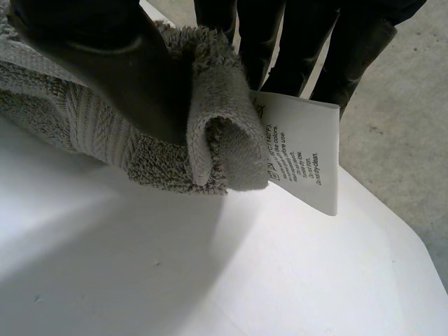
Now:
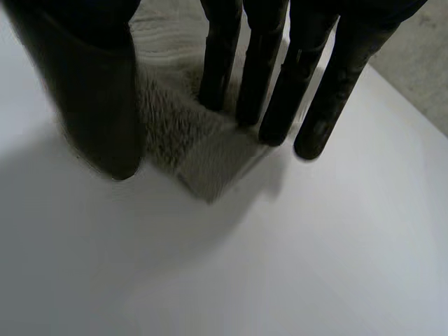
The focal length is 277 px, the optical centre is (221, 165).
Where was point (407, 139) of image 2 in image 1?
[373, 235]
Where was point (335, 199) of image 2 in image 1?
[319, 318]
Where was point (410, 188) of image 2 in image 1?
[382, 291]
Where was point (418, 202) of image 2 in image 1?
[390, 305]
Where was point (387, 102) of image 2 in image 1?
[352, 198]
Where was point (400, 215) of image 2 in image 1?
[376, 324]
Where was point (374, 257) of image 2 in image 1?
out of view
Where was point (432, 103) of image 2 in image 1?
[390, 194]
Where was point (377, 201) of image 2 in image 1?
[355, 313]
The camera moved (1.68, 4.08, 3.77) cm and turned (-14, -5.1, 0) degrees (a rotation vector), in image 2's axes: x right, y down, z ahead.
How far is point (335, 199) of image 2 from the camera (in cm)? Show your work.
Same point in image 1: (319, 318)
Lens distortion: small
Without the rotation = (319, 318) rotated by (14, 5.1, 0) degrees = (337, 242)
Shift in y = 242 - 199 = 43 px
Pixels from centre = 242 - 165 = 77 px
Depth = (focal length * move down - pixels from centre * move ahead) / shift = (277 * 4.08 - 77 * 3.77) / 43 = (1130.16 - 290.29) / 43 = 839.87 / 43 = 19.5 cm
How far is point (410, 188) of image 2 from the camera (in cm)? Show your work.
Same point in image 1: (382, 291)
Lens distortion: small
Without the rotation = (382, 291) rotated by (14, 5.1, 0) degrees = (403, 221)
Shift in y = 221 - 188 = 33 px
Pixels from centre = 221 - 165 = 56 px
Depth = (focal length * move down - pixels from centre * move ahead) / shift = (277 * 4.08 - 56 * 3.77) / 33 = (1130.16 - 211.12) / 33 = 919.04 / 33 = 27.8 cm
